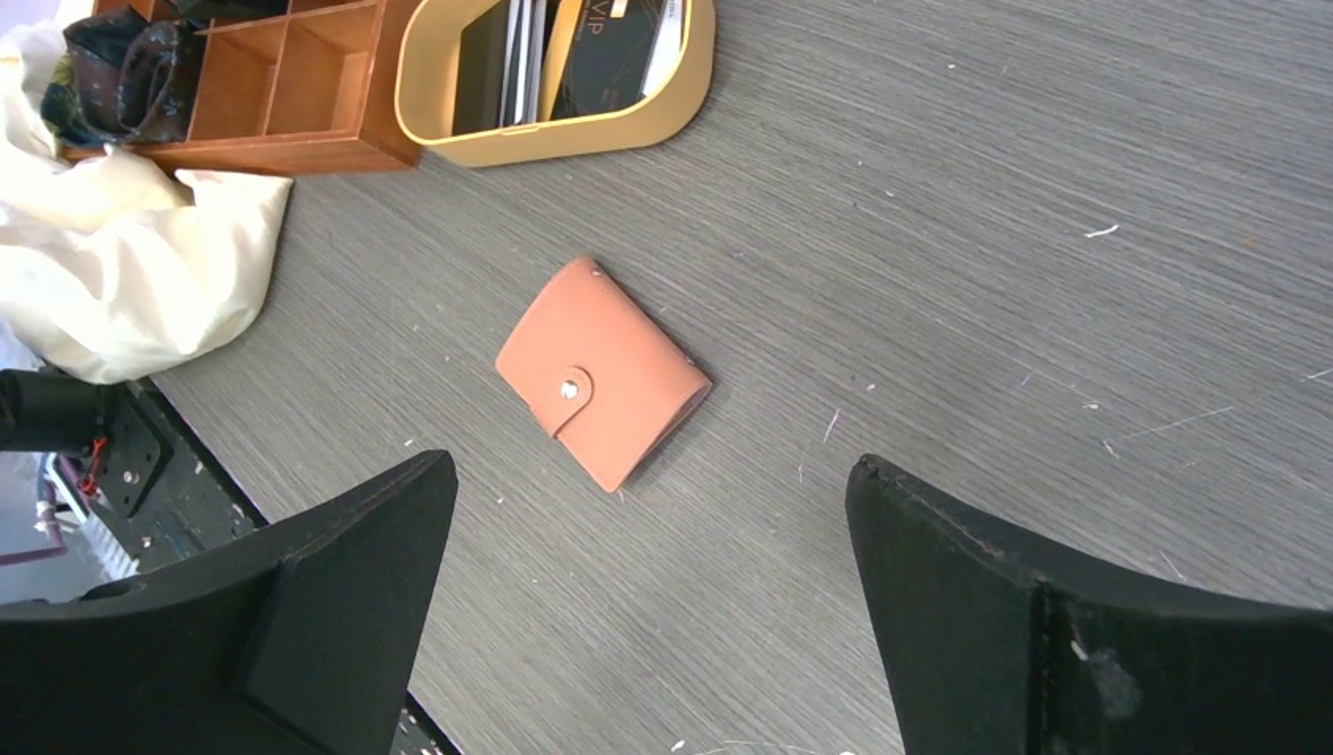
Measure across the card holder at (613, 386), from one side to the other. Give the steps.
Real span ≈ 8.0 cm
Edge pixels: (541, 427), (649, 319)
Span in pixels = √((649 − 541)² + (427 − 319)²) = 153 px
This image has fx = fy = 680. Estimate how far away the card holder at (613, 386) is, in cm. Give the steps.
Distance from the camera = focal length × real span ÷ span in pixels = 680 × 8.0 ÷ 153 = 35.6 cm
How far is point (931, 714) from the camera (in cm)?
10.4
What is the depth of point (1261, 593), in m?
0.243
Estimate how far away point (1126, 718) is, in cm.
6.2
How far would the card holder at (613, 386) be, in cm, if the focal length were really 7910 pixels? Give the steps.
Distance from the camera = focal length × real span ÷ span in pixels = 7910 × 8.0 ÷ 153 = 413.6 cm
